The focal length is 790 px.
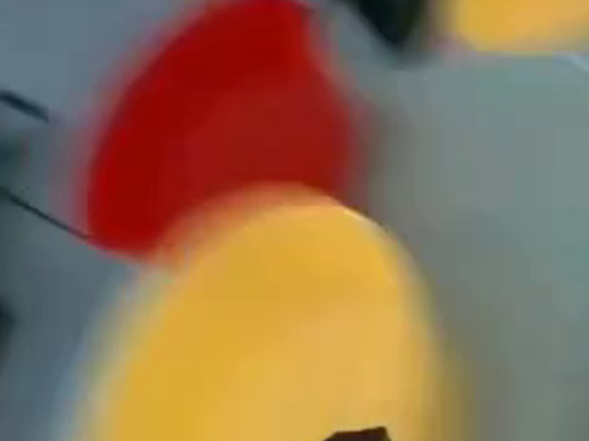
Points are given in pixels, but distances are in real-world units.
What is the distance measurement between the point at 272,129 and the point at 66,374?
188.8 cm

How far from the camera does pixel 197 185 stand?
31.6 cm

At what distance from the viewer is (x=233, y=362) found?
25.7cm

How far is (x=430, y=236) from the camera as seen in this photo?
26.1 cm

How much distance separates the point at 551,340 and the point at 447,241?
0.180 ft

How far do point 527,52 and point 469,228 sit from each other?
70 millimetres

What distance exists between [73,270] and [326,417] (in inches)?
83.42

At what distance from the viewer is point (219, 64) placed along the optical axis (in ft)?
1.09

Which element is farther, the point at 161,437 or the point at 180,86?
the point at 180,86

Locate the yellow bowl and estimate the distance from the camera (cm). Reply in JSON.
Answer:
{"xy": [267, 381], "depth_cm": 24.8}

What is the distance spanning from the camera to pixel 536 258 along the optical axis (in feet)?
0.76

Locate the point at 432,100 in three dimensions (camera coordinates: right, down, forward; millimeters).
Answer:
(51, -44, 291)

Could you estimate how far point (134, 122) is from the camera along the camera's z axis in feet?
1.08

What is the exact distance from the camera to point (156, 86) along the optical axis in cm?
33.4

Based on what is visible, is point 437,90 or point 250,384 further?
point 437,90

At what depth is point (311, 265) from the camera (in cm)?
24.2

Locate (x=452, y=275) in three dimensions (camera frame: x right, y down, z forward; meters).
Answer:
(0.051, 0.017, 0.247)

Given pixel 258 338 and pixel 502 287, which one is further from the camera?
pixel 258 338
